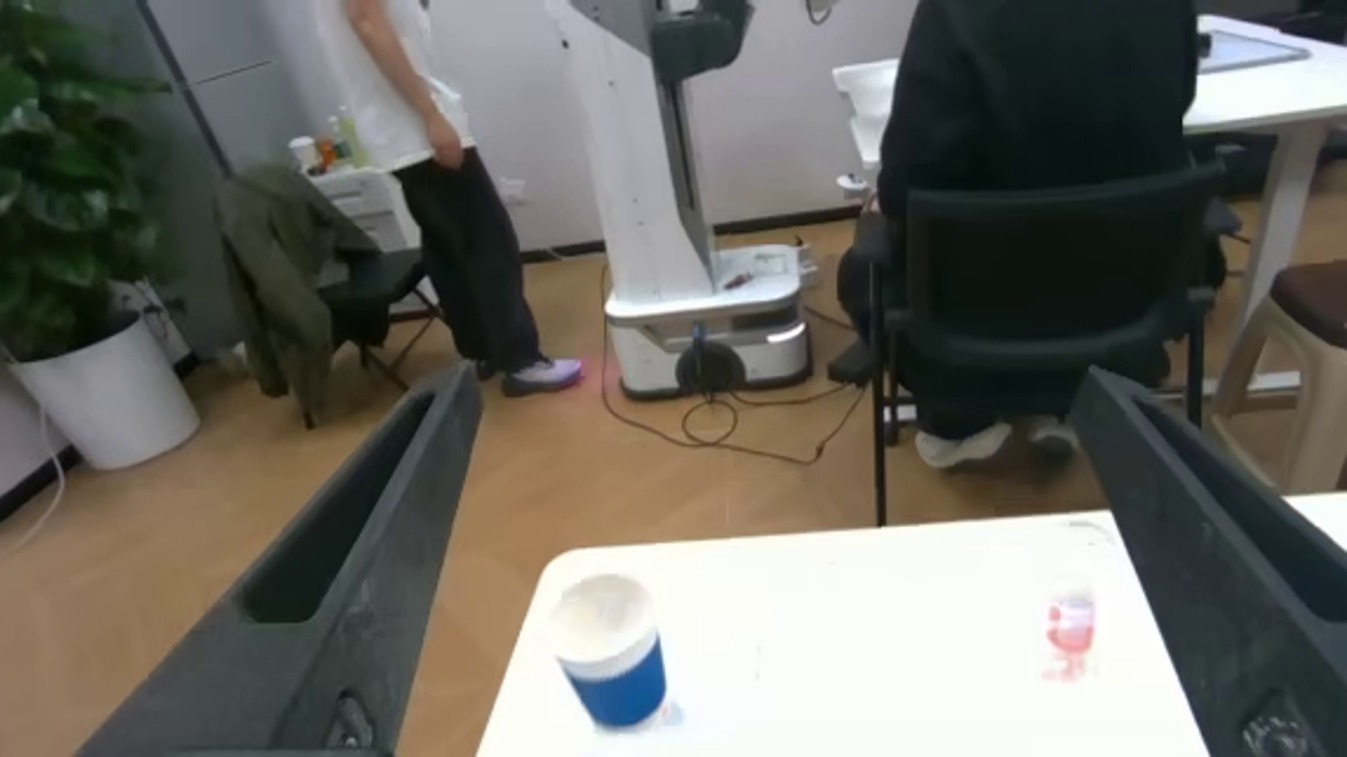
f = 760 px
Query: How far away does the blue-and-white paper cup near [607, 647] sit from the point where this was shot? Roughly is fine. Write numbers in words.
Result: forty-eight centimetres
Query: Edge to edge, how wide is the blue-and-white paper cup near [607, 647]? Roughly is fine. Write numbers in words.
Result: six centimetres
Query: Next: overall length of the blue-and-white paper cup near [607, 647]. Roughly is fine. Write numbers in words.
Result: ten centimetres
